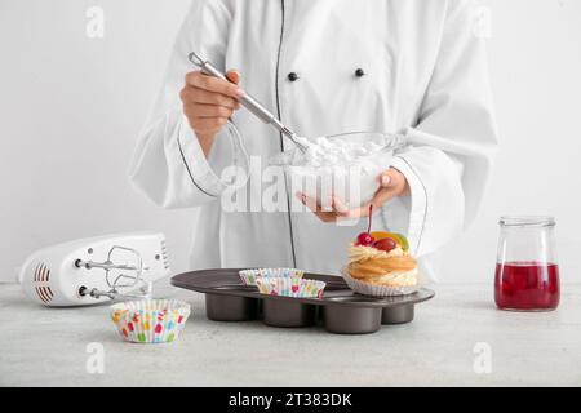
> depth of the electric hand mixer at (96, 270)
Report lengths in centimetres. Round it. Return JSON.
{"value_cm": 131}
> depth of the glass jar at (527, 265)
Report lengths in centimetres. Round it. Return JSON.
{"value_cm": 124}
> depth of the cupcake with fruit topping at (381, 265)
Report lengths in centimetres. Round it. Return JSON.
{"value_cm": 118}
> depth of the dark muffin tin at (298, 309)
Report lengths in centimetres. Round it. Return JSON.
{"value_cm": 115}
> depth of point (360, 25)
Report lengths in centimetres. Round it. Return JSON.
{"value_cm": 141}
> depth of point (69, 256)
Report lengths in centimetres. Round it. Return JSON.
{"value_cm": 129}
